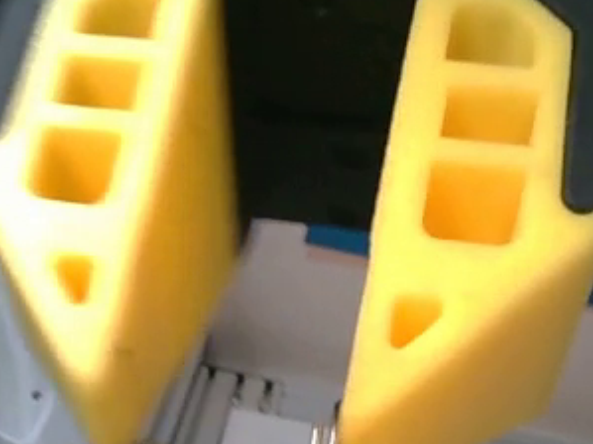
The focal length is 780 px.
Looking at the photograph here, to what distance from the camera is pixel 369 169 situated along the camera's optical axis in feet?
0.475

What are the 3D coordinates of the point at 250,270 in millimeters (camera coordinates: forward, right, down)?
(770, -45, 49)

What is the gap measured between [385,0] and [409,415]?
0.075 metres

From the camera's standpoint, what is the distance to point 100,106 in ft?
0.326

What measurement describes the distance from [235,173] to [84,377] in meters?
0.067

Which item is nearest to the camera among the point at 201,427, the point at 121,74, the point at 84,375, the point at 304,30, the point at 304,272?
the point at 84,375

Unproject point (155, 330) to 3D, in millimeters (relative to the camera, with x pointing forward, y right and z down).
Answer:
(94, -17, 13)

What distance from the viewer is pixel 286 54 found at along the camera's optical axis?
0.445ft

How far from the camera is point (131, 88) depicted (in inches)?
3.83

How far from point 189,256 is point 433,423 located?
0.044 meters

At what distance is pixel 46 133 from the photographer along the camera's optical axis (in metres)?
0.091

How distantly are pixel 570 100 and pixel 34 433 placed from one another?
406 millimetres

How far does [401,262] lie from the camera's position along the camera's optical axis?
0.079m

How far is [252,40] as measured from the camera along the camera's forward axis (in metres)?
0.135

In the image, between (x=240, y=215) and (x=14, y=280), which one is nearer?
(x=14, y=280)

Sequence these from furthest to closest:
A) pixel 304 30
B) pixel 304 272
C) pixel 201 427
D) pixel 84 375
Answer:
pixel 304 272
pixel 201 427
pixel 304 30
pixel 84 375

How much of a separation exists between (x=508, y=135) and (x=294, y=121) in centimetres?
5.7

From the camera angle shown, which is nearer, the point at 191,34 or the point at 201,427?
the point at 191,34

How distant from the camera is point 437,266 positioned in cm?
7.9

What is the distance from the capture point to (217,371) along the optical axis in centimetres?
78.2

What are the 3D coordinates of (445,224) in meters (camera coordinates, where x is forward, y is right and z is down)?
(0.088, 0.017, 0.000)

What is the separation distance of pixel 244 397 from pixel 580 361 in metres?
0.343

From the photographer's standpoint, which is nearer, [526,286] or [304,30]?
[526,286]
